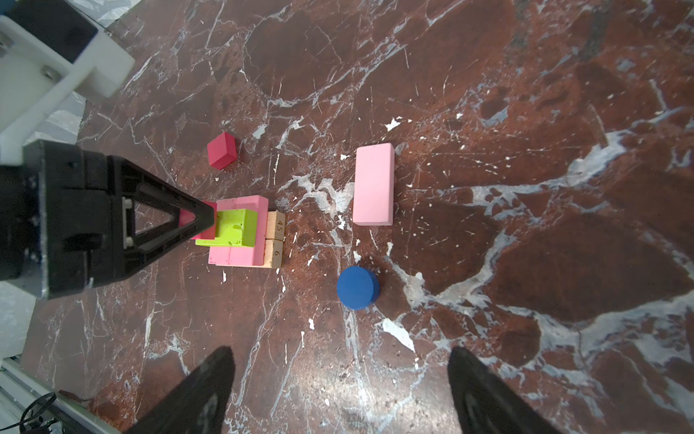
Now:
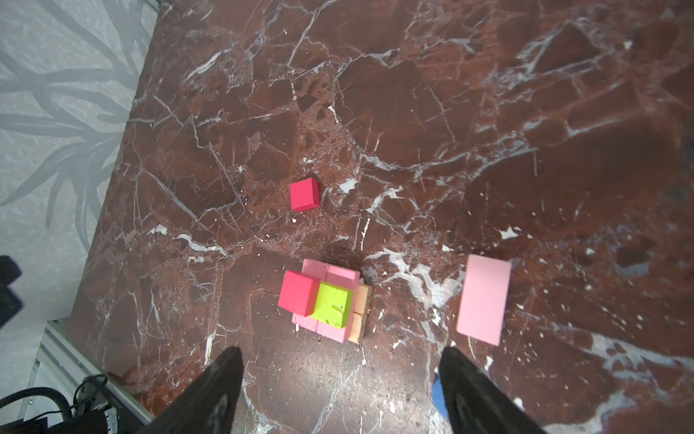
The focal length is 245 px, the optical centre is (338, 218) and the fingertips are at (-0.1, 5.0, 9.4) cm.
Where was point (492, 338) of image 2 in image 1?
[382, 216]
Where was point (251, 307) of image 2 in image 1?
[184, 274]
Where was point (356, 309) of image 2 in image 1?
[268, 235]
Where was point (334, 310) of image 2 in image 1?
[235, 229]
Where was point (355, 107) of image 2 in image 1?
[260, 63]
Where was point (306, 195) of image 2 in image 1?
[220, 148]
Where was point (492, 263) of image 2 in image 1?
[375, 147]
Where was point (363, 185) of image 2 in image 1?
[271, 126]
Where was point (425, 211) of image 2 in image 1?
[324, 130]
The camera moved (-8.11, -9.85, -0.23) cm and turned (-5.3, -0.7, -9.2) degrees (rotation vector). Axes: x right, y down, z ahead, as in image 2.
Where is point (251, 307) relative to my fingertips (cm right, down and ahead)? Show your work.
Match in image 1: (184, 274)
Lens distortion: small
Without the rotation = (184, 274) rotated by (5.3, 0.7, 9.2) degrees = (185, 226)
Parallax in y = 226 - 307 = -81 px
Pixels from centre = 226 - 218 = 8 px
Depth = (focal length * move down - pixels from centre * move ahead) / parallax = (245 * (-9.85) - 8 * (-0.23)) / (-81) = (-2413.25 - (-1.84)) / (-81) = -2411.41 / (-81) = 29.8 cm
Right of the camera ≈ -10.6 cm
Down from the camera ≈ 10.1 cm
From the fingertips = (right, down, depth) - fingertips = (-10.6, 10.1, 29.8) - (-0.1, 5.0, 9.4) = (-10.5, 5.1, 20.4) cm
Would the fingertips close on that exact spot? no
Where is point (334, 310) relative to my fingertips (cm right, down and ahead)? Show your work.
Match in image 1: (235, 229)
Lens distortion: small
Without the rotation = (235, 229) rotated by (5.3, 0.7, 9.2) degrees = (240, 190)
Parallax in y = 190 - 310 = -120 px
Pixels from centre = 190 - 218 = -28 px
Depth = (focal length * move down - pixels from centre * move ahead) / parallax = (245 * (-9.85) - (-28) * (-0.23)) / (-120) = (-2413.25 - 6.44) / (-120) = -2419.69 / (-120) = 20.2 cm
Right of the camera ≈ -0.3 cm
Down from the camera ≈ 7.1 cm
From the fingertips = (right, down, depth) - fingertips = (-0.3, 7.1, 20.2) - (-0.1, 5.0, 9.4) = (-0.2, 2.1, 10.8) cm
Would the fingertips close on that exact spot? no
